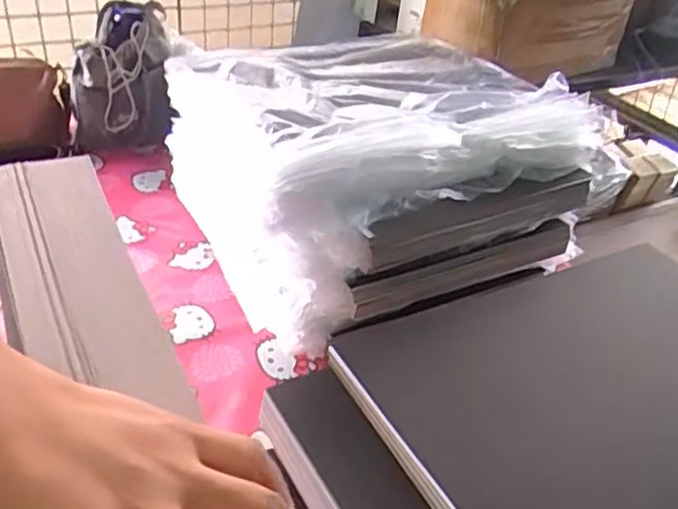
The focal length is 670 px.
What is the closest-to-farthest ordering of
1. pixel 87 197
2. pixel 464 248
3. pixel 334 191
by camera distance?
pixel 87 197 < pixel 334 191 < pixel 464 248

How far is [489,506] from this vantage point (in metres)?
0.834

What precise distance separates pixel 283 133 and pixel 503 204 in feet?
0.992

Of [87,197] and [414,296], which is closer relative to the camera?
[87,197]

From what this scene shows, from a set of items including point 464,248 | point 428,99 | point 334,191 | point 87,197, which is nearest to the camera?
point 87,197

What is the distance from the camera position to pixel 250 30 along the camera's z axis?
1.540 metres

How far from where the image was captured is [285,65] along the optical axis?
1.090 meters

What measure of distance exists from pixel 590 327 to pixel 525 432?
0.157 meters

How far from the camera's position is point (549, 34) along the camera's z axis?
4.039 feet

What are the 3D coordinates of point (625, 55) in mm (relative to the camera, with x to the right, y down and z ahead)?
(685, -474, 1581)

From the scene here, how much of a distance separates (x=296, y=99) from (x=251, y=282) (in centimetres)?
26.6

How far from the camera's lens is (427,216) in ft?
2.710

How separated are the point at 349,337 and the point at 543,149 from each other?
0.370 metres

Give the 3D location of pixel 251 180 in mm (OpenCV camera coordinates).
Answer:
(-117, -99, 898)

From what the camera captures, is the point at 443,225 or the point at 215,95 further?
the point at 215,95

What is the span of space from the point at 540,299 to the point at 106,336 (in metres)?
0.597

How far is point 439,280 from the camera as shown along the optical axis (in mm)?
905

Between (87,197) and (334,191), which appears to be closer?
(87,197)

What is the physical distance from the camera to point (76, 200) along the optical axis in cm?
40.8

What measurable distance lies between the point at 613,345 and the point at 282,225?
402 mm

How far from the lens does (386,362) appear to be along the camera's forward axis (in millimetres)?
877

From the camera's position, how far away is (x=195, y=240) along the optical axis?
106.4 cm

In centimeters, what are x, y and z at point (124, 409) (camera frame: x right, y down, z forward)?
(-8.0, 5.8, 25.4)
